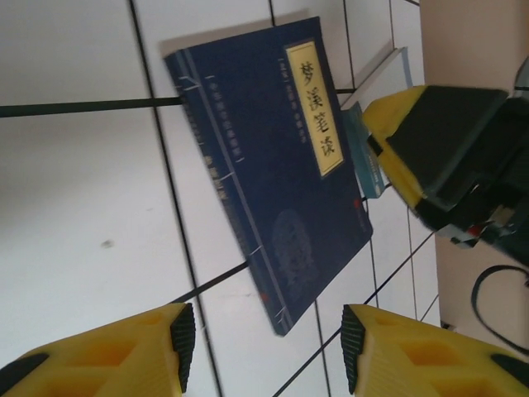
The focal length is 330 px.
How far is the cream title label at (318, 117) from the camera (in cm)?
23.5
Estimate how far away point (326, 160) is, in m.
0.246
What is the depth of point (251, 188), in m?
0.193
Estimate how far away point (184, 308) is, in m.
0.086
